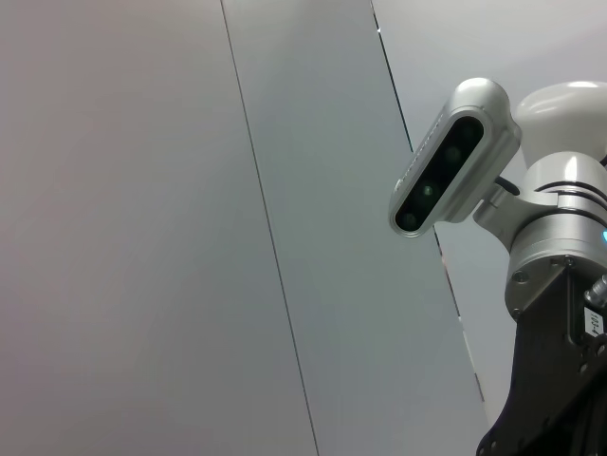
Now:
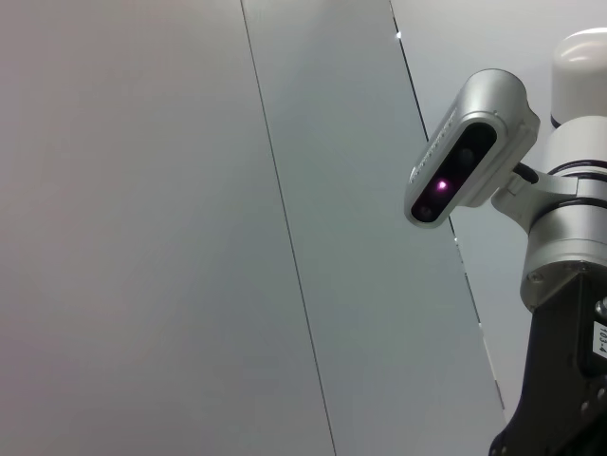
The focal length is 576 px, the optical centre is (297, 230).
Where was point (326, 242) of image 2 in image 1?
[309, 245]
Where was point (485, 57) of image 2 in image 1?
[466, 58]
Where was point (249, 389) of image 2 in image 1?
[232, 396]
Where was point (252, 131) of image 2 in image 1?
[234, 133]
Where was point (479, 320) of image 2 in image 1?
[460, 320]
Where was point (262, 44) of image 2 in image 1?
[243, 44]
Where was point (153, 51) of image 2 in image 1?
[131, 51]
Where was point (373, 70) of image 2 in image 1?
[355, 70]
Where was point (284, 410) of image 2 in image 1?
[266, 417]
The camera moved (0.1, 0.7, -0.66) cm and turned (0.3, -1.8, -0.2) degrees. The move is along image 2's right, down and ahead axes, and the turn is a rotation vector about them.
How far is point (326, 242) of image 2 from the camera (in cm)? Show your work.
Same point in image 1: (309, 245)
Lens distortion: small
Corrected for the turn = (309, 245) rotated by (-0.3, 1.8, 0.2) degrees = (327, 248)
Shift in y = 248 - 242 = 6 px, too small to triangulate
Estimated depth ≈ 69.8 cm
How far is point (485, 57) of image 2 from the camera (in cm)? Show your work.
Same point in image 1: (466, 58)
Lens distortion: small
Corrected for the turn = (466, 58) rotated by (-0.3, 1.8, 0.2) degrees = (486, 60)
Shift in y = 60 - 57 = 3 px, too small to triangulate
Estimated depth ≈ 91.4 cm
